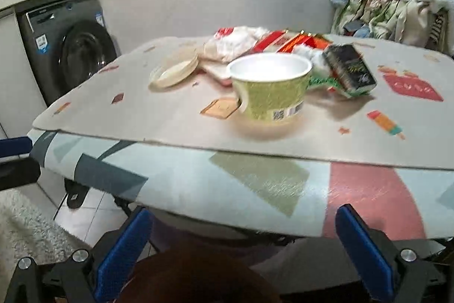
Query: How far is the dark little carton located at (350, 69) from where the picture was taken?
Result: 24.0cm
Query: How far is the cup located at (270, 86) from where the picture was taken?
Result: 19.5cm
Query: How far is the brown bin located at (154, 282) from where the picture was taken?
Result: 29.3cm
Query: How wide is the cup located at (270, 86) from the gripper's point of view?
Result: 7.0cm
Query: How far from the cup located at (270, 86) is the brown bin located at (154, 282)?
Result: 32.9cm
